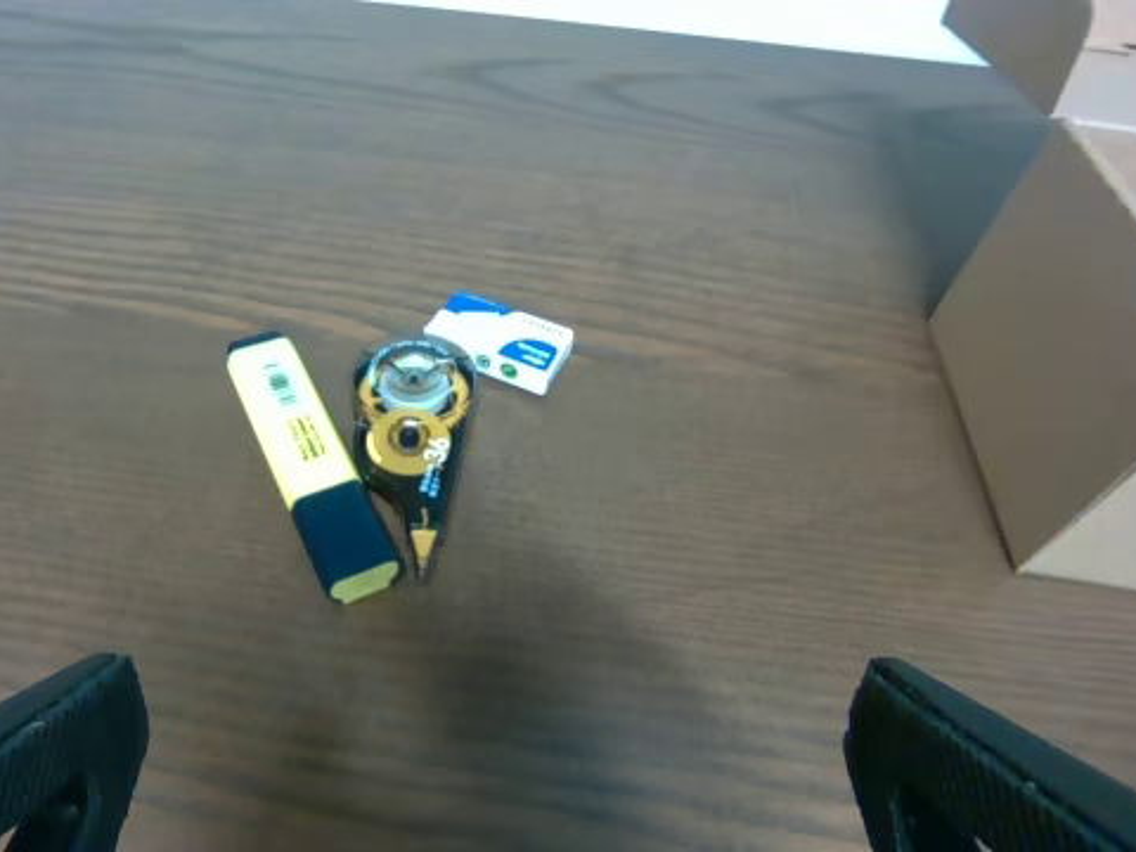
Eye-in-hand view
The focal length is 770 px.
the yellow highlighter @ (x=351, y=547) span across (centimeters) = 2.4
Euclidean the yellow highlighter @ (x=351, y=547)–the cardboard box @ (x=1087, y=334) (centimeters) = 24.1
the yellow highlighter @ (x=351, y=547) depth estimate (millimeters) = 235
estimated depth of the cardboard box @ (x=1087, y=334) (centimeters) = 24.1
